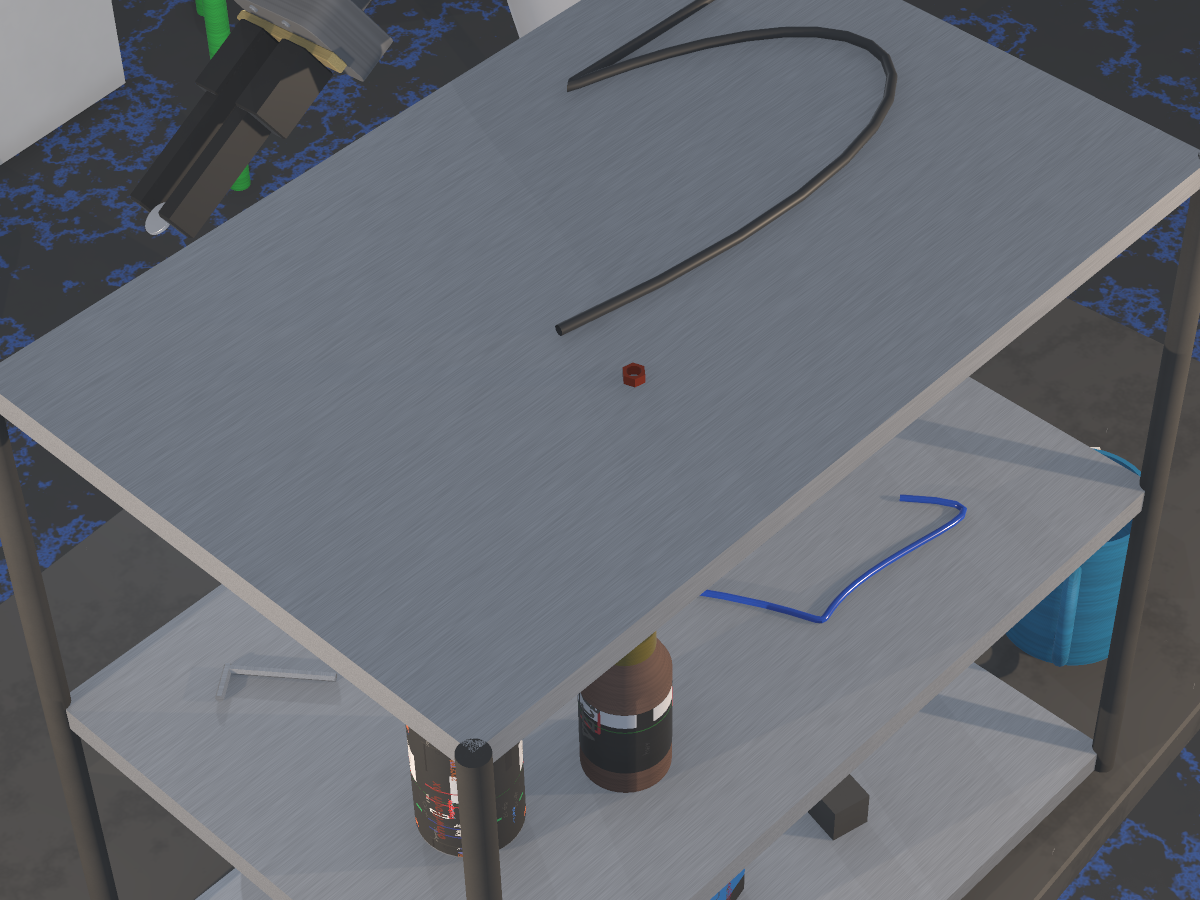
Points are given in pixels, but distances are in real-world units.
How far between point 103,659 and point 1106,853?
1.259 metres

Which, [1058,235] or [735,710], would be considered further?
[735,710]

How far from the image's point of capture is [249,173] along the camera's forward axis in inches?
133.15

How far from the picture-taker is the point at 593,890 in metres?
1.258

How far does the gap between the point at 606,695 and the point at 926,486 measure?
0.274 metres

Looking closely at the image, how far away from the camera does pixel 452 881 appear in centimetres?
126.3

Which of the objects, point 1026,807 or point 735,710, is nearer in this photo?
point 735,710

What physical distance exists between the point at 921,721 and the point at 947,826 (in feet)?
0.260

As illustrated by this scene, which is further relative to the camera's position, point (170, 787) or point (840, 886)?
point (840, 886)

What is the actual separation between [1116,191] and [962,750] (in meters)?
0.447

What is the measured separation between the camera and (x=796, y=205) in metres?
1.262

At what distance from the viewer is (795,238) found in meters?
1.247

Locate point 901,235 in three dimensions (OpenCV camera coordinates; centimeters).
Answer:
(14.0, -10.0, 124.8)

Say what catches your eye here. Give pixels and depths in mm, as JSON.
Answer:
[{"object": "bottle", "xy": [629, 720], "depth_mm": 1260}, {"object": "cube", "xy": [842, 808], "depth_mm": 1538}]

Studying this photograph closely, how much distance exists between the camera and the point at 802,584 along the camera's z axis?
1394mm

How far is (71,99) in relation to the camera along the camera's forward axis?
3446mm

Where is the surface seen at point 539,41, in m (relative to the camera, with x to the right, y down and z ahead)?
(-0.031, -0.207, 1.359)

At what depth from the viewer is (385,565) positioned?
3.621 feet
